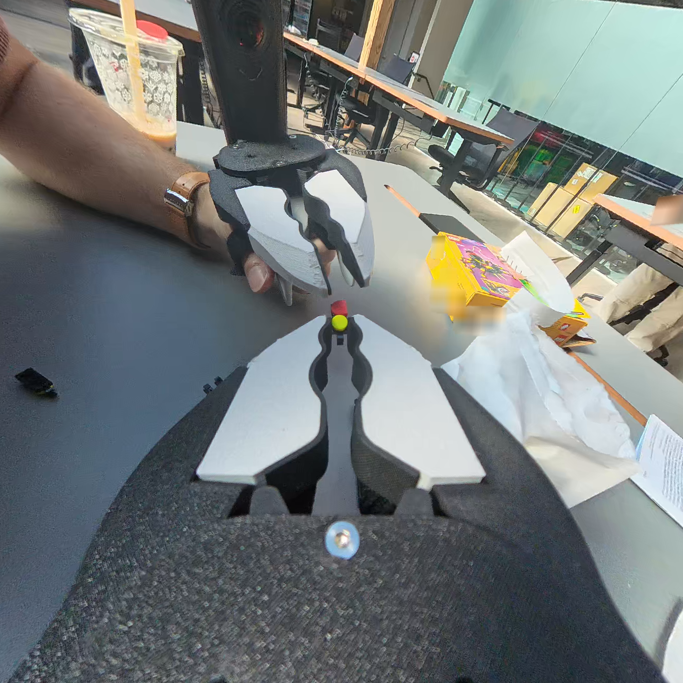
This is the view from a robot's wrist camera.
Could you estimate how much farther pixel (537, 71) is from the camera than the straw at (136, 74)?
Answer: ~116.6 in
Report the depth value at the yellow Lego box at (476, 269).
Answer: ~13.1 in
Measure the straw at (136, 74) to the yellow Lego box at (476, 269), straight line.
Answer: ~16.9 in
